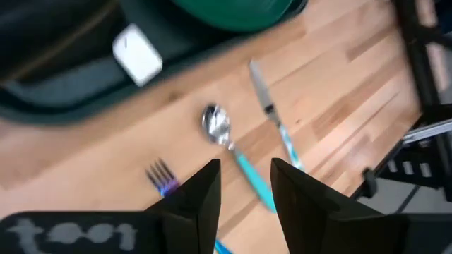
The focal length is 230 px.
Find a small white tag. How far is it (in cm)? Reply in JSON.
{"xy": [138, 54], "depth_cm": 24.0}
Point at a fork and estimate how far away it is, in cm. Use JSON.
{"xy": [162, 176], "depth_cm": 28.0}
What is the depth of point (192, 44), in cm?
29.5
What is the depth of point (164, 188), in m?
0.28
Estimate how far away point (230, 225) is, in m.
0.33
